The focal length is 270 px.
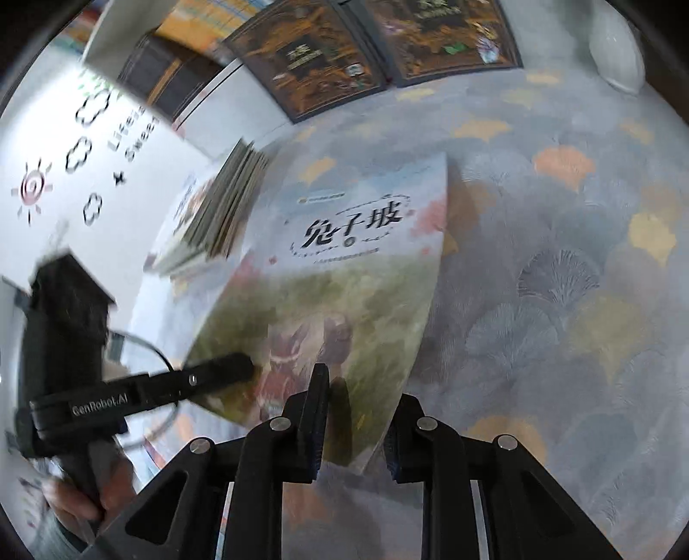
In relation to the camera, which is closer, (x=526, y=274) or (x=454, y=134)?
(x=526, y=274)

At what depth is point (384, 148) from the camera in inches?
8.57

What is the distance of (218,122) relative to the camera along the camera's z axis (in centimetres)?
46.3

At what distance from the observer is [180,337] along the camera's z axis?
0.295 meters

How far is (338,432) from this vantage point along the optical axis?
10.8 centimetres

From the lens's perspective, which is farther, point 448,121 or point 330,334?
point 448,121

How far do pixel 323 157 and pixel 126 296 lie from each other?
1559 mm

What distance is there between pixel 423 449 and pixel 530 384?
0.236 ft

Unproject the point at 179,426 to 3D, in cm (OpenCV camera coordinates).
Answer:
(-19.3, 14.1, 23.8)

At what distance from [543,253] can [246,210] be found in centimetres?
32.4

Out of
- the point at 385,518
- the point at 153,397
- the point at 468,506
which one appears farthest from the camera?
the point at 153,397

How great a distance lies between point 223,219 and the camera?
31.5 centimetres

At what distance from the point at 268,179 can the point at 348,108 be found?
15.6 cm

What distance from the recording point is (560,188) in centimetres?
11.8

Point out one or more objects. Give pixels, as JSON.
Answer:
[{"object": "white vase", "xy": [615, 48]}]

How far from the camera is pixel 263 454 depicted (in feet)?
0.208

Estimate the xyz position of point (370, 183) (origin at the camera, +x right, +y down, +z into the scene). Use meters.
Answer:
(0.019, -0.098, 0.200)

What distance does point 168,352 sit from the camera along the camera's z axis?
12.07 inches
